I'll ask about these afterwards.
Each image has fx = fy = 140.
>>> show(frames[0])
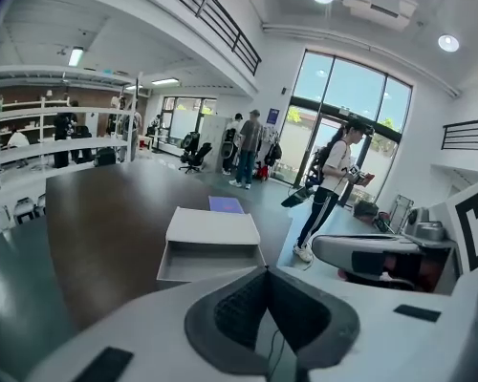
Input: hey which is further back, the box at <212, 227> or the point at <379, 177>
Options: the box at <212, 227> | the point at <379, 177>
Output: the point at <379, 177>
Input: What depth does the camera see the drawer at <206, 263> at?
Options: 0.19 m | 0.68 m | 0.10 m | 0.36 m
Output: 0.36 m
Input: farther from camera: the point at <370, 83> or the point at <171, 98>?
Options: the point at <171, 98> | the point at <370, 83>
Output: the point at <171, 98>
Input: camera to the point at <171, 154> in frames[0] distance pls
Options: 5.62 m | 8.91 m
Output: 5.62 m
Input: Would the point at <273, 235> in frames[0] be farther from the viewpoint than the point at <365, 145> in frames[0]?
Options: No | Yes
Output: No
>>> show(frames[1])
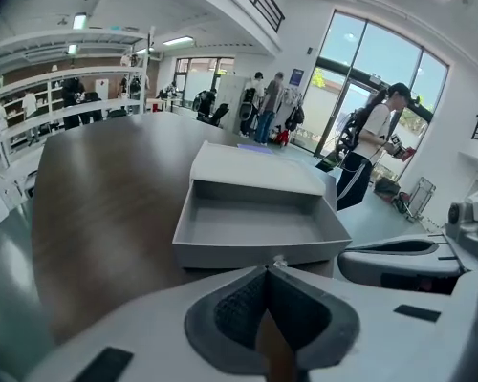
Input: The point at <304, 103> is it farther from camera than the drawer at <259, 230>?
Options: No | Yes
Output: Yes
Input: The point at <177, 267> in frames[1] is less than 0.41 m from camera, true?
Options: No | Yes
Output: Yes
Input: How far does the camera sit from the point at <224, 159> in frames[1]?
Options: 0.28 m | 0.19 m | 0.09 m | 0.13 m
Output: 0.28 m
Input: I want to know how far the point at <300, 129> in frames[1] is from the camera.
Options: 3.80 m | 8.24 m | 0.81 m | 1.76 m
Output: 3.80 m
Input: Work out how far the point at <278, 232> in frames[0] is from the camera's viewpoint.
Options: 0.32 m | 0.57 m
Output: 0.57 m
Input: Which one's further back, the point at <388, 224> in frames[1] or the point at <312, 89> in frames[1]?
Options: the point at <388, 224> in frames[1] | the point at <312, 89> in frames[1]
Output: the point at <312, 89> in frames[1]
